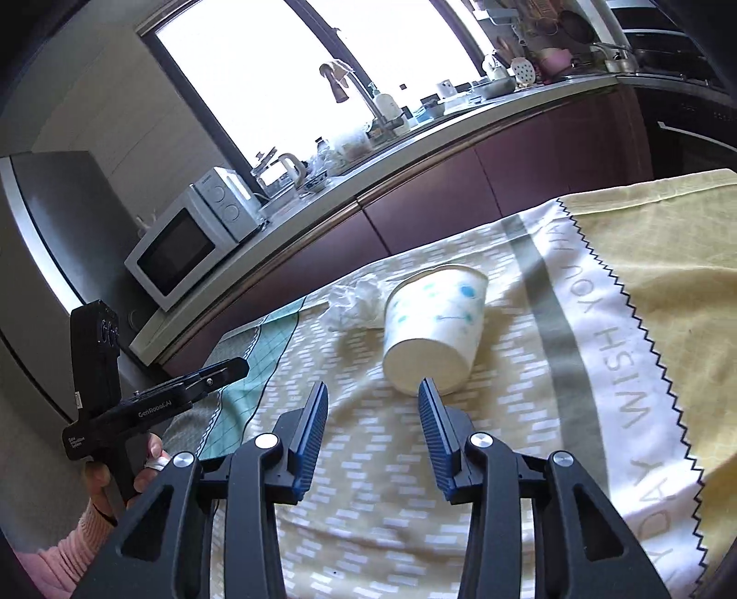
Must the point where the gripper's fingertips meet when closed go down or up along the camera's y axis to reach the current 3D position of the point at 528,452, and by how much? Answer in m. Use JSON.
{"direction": "down", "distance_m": 0.032}

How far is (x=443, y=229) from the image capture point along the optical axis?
0.677m

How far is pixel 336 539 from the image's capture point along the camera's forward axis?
0.132 metres

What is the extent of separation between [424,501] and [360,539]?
4.4 cm

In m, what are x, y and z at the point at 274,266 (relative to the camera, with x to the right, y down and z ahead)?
(-0.220, -0.122, 0.619)

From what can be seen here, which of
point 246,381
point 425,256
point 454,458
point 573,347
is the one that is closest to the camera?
point 454,458

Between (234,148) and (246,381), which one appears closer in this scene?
(246,381)

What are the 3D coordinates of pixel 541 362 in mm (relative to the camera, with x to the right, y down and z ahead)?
(104, 26, 149)

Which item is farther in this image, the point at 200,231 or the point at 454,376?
the point at 200,231

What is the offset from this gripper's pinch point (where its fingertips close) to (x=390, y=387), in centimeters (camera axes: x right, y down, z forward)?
(1.3, 1.1, 6.7)

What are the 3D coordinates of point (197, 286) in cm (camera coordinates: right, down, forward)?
(-51.4, -9.7, 72.9)

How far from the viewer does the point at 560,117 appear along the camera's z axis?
0.582 m

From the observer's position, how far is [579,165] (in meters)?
0.675

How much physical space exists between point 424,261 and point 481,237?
2.64 inches

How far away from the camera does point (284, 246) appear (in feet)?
2.007

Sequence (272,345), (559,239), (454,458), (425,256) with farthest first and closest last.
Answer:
(272,345)
(425,256)
(559,239)
(454,458)

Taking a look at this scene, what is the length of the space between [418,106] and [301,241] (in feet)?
2.844

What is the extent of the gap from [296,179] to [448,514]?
1093mm

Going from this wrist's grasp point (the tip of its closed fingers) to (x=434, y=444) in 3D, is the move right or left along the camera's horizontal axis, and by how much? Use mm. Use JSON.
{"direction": "right", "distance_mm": 21}

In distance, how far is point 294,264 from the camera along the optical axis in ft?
2.067

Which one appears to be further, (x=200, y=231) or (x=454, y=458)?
(x=200, y=231)

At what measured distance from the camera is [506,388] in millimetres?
153

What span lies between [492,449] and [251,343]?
39.4 cm

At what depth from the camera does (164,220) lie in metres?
0.643

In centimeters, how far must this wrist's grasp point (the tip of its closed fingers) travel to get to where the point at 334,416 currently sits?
8.9

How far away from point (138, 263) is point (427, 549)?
3.332ft

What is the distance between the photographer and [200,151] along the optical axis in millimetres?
860
